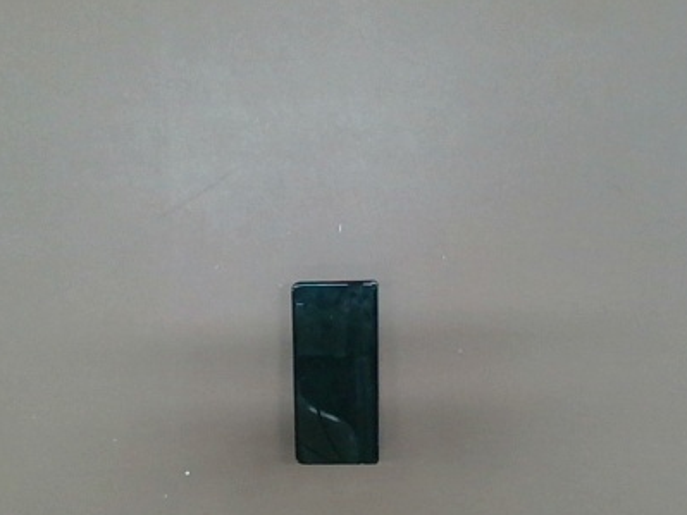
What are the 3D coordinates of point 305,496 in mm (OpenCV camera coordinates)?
(-34, 211, 574)

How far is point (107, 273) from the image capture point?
55.3 centimetres

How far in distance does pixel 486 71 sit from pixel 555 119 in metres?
0.069

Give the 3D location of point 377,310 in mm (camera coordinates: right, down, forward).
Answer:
(28, 45, 561)

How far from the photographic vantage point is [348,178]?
1.829 feet

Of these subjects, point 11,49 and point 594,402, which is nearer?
point 11,49

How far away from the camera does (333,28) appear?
548 mm

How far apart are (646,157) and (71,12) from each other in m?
0.484

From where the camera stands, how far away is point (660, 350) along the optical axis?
57.8 centimetres

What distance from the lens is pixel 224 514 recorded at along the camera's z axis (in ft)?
1.875

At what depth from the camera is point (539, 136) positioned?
562 millimetres

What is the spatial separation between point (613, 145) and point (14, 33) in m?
0.498

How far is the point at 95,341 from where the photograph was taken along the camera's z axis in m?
0.556

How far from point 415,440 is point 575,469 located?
0.143 meters

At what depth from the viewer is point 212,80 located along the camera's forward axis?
1.794ft

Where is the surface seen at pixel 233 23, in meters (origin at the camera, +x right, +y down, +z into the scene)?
(-0.089, -0.188, 0.544)

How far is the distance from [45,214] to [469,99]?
363 millimetres

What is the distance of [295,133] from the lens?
0.553m

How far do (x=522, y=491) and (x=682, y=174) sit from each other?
300 millimetres
